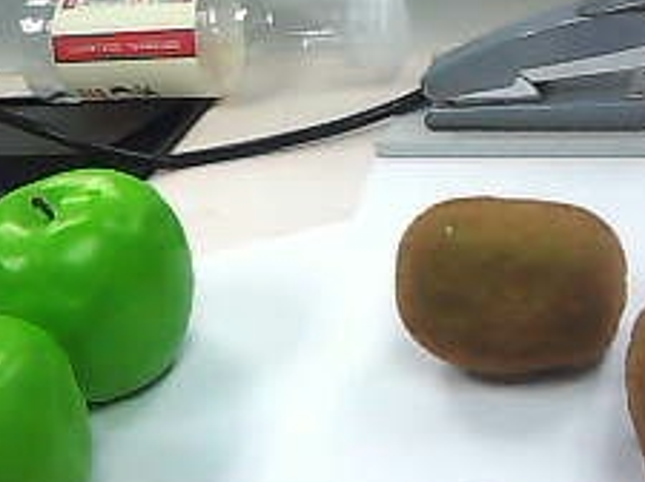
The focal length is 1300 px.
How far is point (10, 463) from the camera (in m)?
0.365
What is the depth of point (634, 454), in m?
0.370
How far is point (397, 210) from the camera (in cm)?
52.7
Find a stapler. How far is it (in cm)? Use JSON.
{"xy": [603, 64], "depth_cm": 52.8}
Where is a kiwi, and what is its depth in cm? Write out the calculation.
Pixel: (508, 282)
Edges: (397, 288), (623, 288)
Apparent span = 623 - 397 = 226 px
True span ~ 6.7 cm
Depth = focal length * true span / apparent span = 1300 * 6.7 / 226 = 38.5 cm
